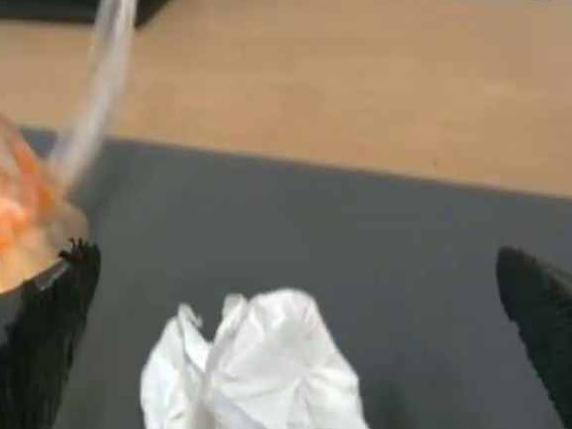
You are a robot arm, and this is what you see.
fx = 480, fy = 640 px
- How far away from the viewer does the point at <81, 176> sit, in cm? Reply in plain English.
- From the lens, the point at <81, 176> is about 26.6 cm away.
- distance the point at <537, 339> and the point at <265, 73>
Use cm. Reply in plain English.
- The real-world distance between the point at <537, 339> and the point at <265, 73> is approximately 26.9 cm.
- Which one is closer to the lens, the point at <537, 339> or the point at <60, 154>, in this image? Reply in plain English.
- Of the point at <60, 154> and the point at <537, 339>, the one nearer the lens is the point at <537, 339>.
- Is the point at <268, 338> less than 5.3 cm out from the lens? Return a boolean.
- false
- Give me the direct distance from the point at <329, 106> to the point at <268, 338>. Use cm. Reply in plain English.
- Taking depth into account, the point at <329, 106> and the point at <268, 338> are 21.3 cm apart.
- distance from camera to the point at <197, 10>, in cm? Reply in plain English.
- Seen from the camera, the point at <197, 10> lies at a depth of 43.9 cm.
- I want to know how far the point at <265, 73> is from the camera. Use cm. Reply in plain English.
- In this image, the depth of the point at <265, 73> is roughly 35.3 cm.
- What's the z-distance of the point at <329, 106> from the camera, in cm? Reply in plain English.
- The distance between the lens and the point at <329, 106> is 32.2 cm.
